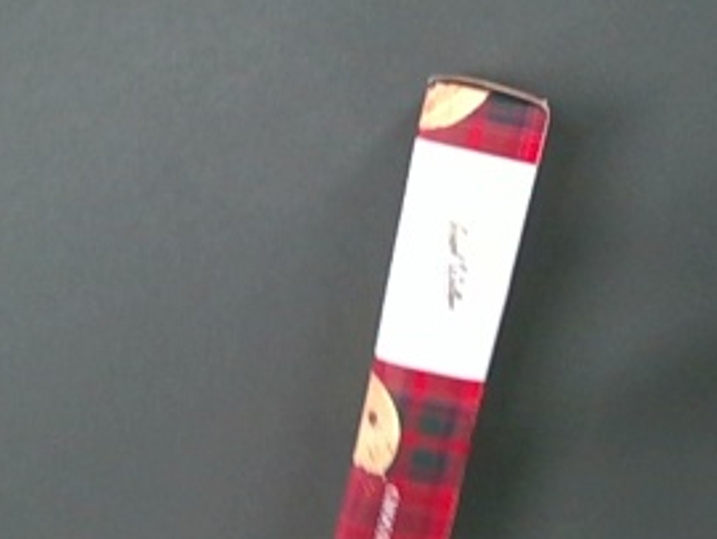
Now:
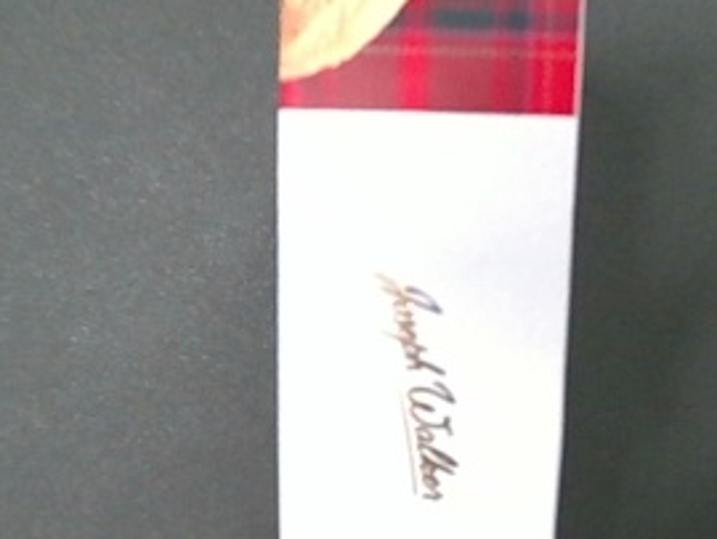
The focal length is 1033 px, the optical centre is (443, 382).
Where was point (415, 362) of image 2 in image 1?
[454, 252]
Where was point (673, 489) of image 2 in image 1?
[557, 333]
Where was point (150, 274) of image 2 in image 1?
[302, 170]
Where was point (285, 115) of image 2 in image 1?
[418, 142]
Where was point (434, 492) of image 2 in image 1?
[451, 305]
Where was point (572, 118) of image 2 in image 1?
[534, 165]
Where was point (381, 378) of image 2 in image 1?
[438, 256]
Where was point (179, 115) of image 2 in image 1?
[333, 88]
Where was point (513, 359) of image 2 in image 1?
[494, 258]
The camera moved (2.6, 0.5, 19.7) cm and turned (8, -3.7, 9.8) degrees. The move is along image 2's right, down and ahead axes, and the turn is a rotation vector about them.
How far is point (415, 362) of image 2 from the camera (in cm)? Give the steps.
Match in image 1: (454, 252)
Lens distortion: small
With the camera's turn undone = (454, 252) rotated by (-8, 3.7, -9.8) degrees = (510, 390)
Parallax in x = 510 − 415 = 95 px
Pixels from centre = 510 − 443 = 67 px
Depth = (focal length × move right − pixels from centre × move ahead) / parallax = (1033 × 2.6 − 67 × 19.7) / 95 = (2685.8 − 1319.9) / 95 = 1365.9 / 95 = 14.4 cm
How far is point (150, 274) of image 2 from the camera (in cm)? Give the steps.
Match in image 1: (302, 170)
Lens distortion: small
With the camera's turn undone = (302, 170) rotated by (-8, 3.7, -9.8) degrees = (350, 338)
Parallax in x = 350 − 150 = 200 px
Pixels from centre = 350 − 443 = -93 px
Depth = (focal length × move right − pixels from centre × move ahead) / parallax = (1033 × 2.6 − (-93) × 19.7) / 200 = (2685.8 − (-1832.1)) / 200 = 4517.9 / 200 = 22.6 cm
